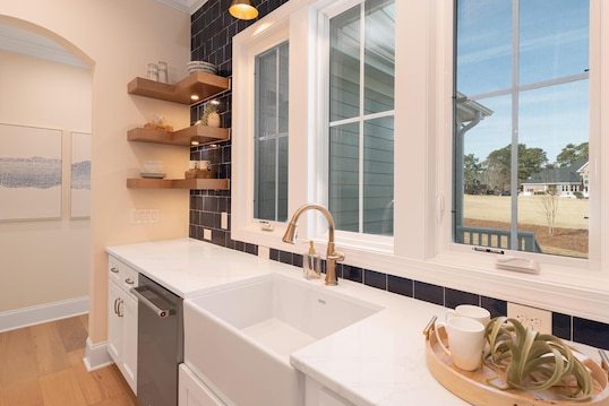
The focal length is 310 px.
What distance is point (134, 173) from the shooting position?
2.42 metres

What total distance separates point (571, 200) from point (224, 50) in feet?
7.33

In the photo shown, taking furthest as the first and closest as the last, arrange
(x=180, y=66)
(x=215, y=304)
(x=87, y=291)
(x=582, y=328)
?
(x=87, y=291)
(x=180, y=66)
(x=215, y=304)
(x=582, y=328)

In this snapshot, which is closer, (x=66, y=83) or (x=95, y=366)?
(x=95, y=366)

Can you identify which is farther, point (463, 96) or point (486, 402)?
point (463, 96)

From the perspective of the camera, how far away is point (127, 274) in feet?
6.26

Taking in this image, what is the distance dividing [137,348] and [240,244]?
815 mm

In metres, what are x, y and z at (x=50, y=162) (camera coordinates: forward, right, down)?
(2.99, -2.48, -0.40)

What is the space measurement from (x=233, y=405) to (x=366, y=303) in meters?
0.57

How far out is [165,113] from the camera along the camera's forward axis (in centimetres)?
256

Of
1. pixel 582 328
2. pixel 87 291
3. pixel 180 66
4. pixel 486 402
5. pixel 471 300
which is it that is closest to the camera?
pixel 486 402

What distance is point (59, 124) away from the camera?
3.05 m

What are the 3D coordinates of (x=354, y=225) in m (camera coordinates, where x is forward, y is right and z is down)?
(1.61, 0.26, 0.12)

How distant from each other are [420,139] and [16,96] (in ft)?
11.8

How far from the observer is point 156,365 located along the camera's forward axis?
1.49 m

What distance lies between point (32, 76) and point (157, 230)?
204 centimetres

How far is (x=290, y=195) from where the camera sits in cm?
177

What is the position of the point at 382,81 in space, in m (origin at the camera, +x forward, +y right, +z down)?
(1.49, 0.37, -0.58)

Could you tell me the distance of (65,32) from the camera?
6.84 ft

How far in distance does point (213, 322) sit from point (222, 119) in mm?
1633

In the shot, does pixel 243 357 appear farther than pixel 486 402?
Yes

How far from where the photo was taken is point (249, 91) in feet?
7.12

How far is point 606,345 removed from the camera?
868mm
